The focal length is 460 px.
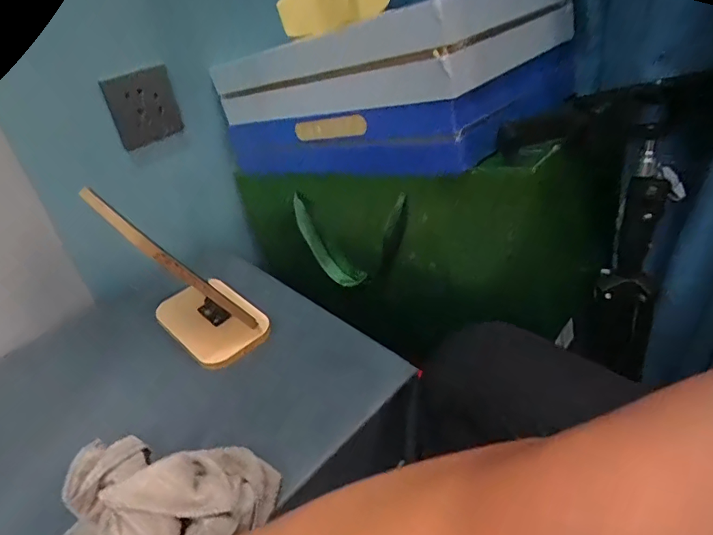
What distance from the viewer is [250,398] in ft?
1.69

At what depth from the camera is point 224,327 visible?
56.1 centimetres

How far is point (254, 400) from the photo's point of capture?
512 mm

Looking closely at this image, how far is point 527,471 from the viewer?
0.19 meters

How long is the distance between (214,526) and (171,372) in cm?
24.8

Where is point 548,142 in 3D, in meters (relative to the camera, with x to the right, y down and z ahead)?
(0.181, -0.118, 0.439)

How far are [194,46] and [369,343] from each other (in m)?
0.46

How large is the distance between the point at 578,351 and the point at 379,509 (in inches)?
19.28

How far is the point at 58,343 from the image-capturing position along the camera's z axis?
0.58 m

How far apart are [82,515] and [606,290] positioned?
0.55 meters

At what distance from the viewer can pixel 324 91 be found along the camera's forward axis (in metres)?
0.56

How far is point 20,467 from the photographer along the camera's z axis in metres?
0.48

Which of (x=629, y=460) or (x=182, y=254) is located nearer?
(x=629, y=460)

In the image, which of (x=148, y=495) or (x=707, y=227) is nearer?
(x=148, y=495)

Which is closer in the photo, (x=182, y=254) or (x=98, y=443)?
(x=98, y=443)

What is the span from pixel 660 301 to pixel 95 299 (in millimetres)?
710

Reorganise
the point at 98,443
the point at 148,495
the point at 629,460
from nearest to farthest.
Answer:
the point at 629,460 → the point at 148,495 → the point at 98,443

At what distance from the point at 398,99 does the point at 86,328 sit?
48.2 centimetres

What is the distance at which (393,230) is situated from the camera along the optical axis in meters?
0.58

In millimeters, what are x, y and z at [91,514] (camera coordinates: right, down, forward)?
(-211, 196, 369)

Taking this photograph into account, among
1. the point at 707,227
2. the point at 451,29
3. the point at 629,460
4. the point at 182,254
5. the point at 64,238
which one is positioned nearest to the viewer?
the point at 629,460

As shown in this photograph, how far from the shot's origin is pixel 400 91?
0.49 m

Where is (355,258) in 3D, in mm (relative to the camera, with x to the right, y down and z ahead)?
(-1, -13, 637)
